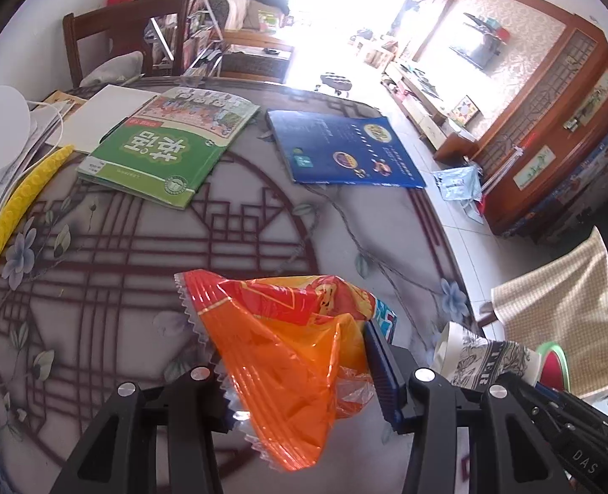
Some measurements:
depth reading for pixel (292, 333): 3.8 inches
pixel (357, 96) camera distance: 97.9 inches
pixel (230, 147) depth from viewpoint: 13.1 inches
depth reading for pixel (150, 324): 7.5 inches
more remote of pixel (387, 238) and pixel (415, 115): pixel (415, 115)
